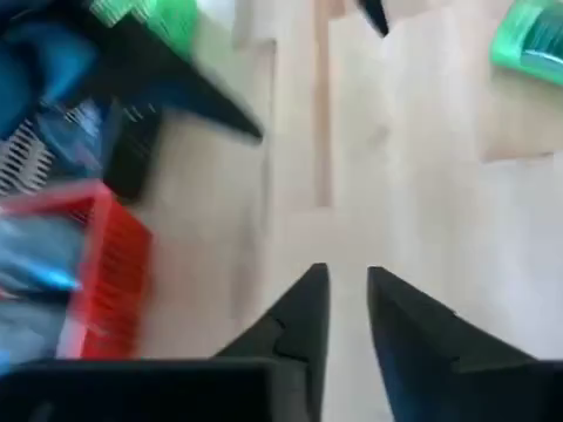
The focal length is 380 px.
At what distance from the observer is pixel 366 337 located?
200mm

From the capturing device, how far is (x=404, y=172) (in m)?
0.224

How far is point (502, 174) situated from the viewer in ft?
0.648

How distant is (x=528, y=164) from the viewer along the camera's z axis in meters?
0.193

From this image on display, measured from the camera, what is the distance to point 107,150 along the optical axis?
11.62 inches

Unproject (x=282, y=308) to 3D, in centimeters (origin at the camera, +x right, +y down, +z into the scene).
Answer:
(0.0, 2.0, 7.6)

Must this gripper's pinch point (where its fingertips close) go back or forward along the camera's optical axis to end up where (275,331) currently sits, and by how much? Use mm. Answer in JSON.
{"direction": "back", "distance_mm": 41}

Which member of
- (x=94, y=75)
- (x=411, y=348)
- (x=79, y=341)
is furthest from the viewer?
(x=79, y=341)

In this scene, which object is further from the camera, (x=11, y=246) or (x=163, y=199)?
(x=163, y=199)

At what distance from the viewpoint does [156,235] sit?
29.8cm

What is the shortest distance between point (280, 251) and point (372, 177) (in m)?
0.074

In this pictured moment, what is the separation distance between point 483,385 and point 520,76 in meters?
0.227

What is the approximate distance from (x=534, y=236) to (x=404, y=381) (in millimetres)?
150

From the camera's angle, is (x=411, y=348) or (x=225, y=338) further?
(x=225, y=338)

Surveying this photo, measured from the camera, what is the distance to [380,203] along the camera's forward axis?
0.224 meters

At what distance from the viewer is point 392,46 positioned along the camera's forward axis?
263 millimetres

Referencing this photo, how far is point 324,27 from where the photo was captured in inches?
11.81

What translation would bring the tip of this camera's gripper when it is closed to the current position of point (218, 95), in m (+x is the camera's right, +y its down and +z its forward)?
(-0.044, -0.066, 0.046)

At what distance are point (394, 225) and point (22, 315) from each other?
0.729 ft

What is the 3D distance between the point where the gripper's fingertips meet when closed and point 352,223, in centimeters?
12.3

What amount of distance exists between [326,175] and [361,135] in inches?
1.39

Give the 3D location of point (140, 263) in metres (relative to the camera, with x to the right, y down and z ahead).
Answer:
(-0.092, 0.034, 0.258)

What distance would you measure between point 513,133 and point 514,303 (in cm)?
9.5

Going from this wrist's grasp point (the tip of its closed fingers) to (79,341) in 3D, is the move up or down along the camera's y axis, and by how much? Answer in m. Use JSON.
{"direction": "down", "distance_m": 0.048}

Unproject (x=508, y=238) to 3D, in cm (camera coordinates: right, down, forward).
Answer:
(11.7, 1.4, 18.5)

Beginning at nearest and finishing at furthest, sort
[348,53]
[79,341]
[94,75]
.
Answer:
[94,75] < [79,341] < [348,53]

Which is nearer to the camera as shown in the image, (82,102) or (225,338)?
(82,102)
